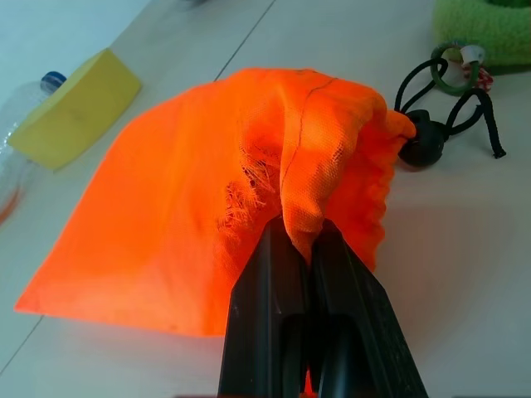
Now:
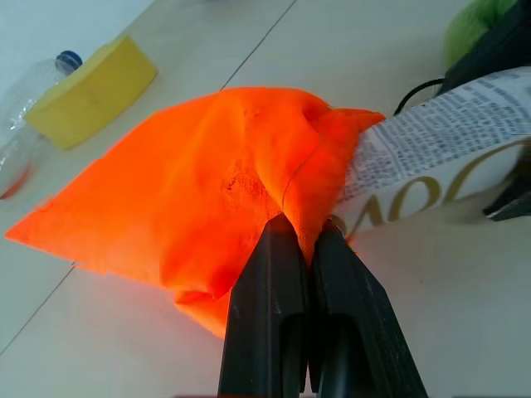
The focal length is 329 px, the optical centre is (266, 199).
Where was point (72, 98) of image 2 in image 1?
[56, 117]
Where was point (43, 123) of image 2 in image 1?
[28, 146]
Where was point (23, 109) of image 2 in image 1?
[8, 133]
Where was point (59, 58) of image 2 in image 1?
[44, 80]
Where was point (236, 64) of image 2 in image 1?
[221, 67]
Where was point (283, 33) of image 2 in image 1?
[267, 31]
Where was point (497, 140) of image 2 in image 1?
moved
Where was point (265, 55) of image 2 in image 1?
[251, 54]
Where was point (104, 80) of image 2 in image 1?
[88, 96]
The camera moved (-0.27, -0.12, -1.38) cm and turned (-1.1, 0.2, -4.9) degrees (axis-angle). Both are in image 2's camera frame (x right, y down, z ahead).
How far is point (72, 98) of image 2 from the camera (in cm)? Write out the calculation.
In image 1: (56, 117)
Lens distortion: small
Corrected for the turn = (56, 117) rotated by (1.1, -0.2, 4.9) degrees = (61, 92)
Shift in x = 61 - 72 = -11 px
Pixels from centre = 61 - 266 = -205 px
Depth = (focal length · move right - pixels from centre · move ahead) / shift = (329 · (-0.27) - (-205) · (-1.38)) / (-11) = (-88.83 - 282.9) / (-11) = -371.73 / (-11) = 33.8 cm
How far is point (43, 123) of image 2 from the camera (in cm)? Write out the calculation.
In image 1: (28, 146)
Lens distortion: small
Corrected for the turn = (28, 146) rotated by (1.1, -0.2, 4.9) degrees = (31, 119)
Shift in x = 31 - 43 = -12 px
Pixels from centre = 31 - 266 = -235 px
Depth = (focal length · move right - pixels from centre · move ahead) / shift = (329 · (-0.27) - (-235) · (-1.38)) / (-12) = (-88.83 - 324.3) / (-12) = -413.13 / (-12) = 34.4 cm
